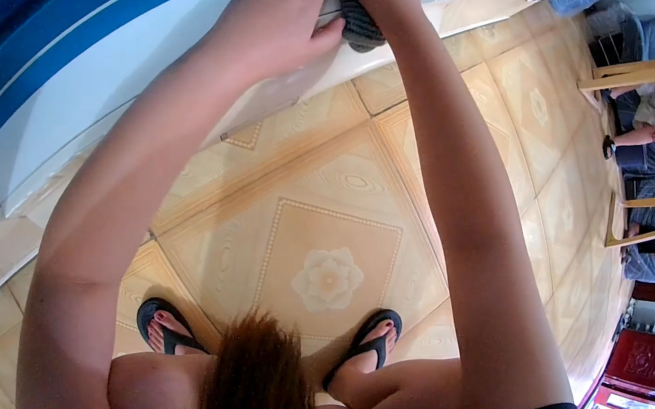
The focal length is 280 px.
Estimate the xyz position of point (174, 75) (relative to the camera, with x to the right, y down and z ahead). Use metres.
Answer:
(-0.106, -0.088, 0.160)

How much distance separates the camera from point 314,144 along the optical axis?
53.0 cm

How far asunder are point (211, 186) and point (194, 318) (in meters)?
0.26

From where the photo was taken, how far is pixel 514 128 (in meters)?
0.72

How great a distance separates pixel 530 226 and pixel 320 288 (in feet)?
2.29

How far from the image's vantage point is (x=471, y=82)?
66.3 cm

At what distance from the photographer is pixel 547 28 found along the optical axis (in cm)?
80.8

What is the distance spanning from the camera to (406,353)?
2.046 ft

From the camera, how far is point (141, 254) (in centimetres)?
43.9

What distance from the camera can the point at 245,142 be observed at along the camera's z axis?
487mm

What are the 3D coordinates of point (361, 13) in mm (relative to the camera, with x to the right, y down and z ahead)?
(35, -178, 220)

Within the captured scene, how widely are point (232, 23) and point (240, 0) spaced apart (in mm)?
27

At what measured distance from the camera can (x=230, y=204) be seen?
48.4 centimetres

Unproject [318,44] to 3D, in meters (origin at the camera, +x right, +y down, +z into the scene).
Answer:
(-0.006, -0.128, 0.203)

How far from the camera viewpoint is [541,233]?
2.484 feet
